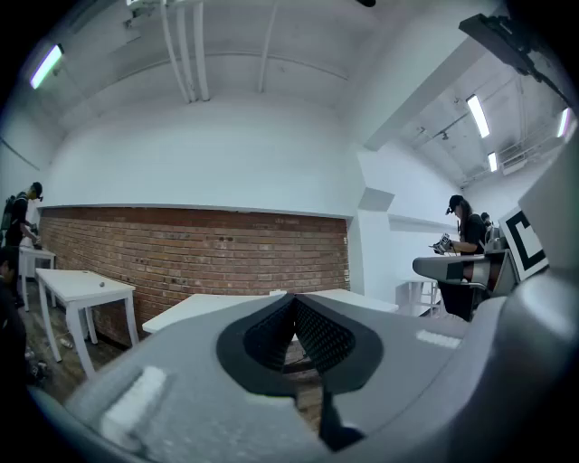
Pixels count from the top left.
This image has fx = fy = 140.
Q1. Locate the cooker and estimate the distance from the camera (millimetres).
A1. No cooker in view

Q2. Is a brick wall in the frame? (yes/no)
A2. Yes

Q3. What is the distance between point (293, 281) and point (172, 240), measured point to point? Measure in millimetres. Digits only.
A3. 1012

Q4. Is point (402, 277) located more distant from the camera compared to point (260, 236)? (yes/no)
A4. Yes

